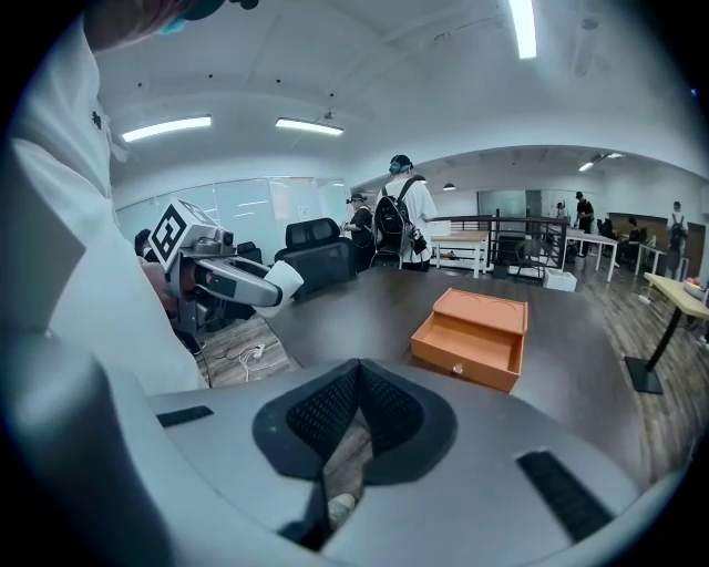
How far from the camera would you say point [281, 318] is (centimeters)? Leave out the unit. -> 72.2
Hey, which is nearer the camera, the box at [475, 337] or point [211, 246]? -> point [211, 246]
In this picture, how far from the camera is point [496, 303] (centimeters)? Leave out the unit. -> 41.2
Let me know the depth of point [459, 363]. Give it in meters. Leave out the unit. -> 0.315
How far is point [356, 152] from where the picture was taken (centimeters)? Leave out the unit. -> 377.7
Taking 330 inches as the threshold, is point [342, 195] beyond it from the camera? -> No.
